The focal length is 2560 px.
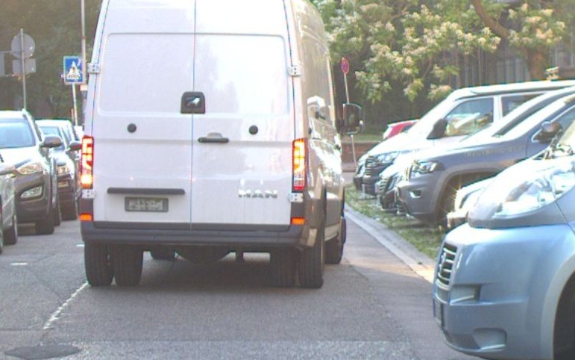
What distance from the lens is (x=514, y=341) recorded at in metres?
13.3

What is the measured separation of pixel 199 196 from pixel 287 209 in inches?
28.9

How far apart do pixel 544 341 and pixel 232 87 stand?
27.1 ft

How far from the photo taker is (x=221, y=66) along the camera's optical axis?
829 inches

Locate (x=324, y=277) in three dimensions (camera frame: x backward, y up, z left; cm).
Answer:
(-2207, -83, -31)

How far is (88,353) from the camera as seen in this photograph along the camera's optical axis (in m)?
15.9

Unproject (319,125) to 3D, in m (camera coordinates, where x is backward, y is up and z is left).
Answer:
(-21.01, 0.44, -0.26)

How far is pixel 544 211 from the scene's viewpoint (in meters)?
13.2

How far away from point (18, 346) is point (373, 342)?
7.54 feet

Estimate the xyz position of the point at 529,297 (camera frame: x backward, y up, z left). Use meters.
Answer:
(-13.10, -0.59, -1.24)

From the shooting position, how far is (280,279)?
2218 cm

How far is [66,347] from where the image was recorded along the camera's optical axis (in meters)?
16.3

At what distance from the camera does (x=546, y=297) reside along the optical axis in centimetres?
1308

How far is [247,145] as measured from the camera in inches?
827

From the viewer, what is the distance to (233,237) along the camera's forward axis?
21.1 metres
